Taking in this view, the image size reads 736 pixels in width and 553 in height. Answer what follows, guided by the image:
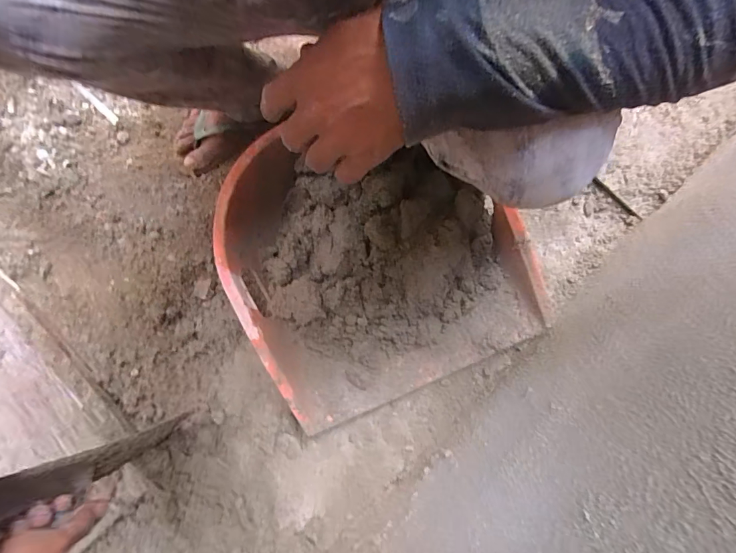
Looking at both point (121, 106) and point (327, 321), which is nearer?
point (327, 321)

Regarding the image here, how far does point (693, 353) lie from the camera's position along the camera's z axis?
0.895 ft

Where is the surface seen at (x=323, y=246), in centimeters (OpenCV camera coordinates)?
(-6.5, -4.3, 58.5)

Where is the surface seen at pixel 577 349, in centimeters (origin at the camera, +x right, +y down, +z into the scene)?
(22.9, 8.0, 44.2)

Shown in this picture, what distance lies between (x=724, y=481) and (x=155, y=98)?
0.660 metres

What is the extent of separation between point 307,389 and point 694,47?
532mm

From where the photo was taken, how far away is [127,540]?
0.566 meters

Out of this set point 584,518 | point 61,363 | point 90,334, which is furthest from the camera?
point 90,334

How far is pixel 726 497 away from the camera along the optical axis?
0.174 meters

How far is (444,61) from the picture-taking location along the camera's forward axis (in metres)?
0.215

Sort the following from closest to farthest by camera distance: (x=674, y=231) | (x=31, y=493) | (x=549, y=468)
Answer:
(x=549, y=468)
(x=31, y=493)
(x=674, y=231)

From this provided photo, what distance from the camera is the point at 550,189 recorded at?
0.334 m

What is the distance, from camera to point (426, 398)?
60.0 centimetres

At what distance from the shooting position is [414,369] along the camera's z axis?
594 millimetres

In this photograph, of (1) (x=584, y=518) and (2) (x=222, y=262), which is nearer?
(1) (x=584, y=518)

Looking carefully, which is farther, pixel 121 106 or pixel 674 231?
pixel 121 106

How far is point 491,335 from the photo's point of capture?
579 mm

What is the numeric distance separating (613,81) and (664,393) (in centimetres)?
20.2

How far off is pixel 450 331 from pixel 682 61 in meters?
0.413

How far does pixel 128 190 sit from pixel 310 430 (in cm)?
52.9

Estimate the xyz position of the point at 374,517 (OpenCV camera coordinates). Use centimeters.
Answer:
(0.8, 32.3, 54.7)

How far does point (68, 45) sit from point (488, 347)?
23.35 inches

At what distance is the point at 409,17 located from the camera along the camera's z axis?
0.214 metres
